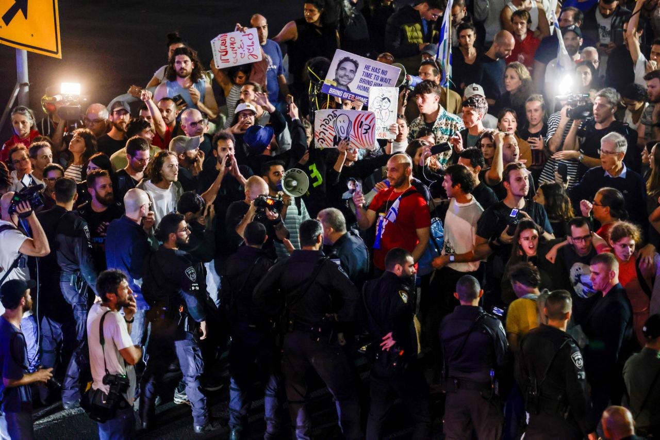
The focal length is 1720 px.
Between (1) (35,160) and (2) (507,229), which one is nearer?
(2) (507,229)

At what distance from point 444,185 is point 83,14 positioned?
717 inches

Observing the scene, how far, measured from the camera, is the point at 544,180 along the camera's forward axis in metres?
18.0

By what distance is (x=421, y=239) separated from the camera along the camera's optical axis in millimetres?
15570

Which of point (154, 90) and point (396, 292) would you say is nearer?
point (396, 292)

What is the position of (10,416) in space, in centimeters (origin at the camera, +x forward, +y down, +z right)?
(1232, 141, -229)

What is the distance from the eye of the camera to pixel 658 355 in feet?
38.9

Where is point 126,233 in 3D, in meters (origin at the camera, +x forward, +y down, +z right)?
(14.68, 0.12, -1.73)

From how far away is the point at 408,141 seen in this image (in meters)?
19.0

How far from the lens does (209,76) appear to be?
2142cm

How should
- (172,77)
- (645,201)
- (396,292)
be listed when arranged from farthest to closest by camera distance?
(172,77)
(645,201)
(396,292)

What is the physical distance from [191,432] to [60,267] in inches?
92.0

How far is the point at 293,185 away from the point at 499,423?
15.5 feet

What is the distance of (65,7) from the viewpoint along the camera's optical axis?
33094mm

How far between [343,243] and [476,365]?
2.96m

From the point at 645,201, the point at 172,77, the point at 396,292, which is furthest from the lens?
the point at 172,77

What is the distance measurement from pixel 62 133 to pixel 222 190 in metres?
3.27

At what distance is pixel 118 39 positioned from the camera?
31.3m

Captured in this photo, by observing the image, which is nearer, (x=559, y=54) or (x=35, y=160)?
(x=35, y=160)

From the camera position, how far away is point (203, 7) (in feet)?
110

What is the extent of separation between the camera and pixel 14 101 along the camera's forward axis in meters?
26.7

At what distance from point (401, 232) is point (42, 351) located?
11.6 ft

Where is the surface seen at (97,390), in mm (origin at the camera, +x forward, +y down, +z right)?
(12070, 1193, -1632)
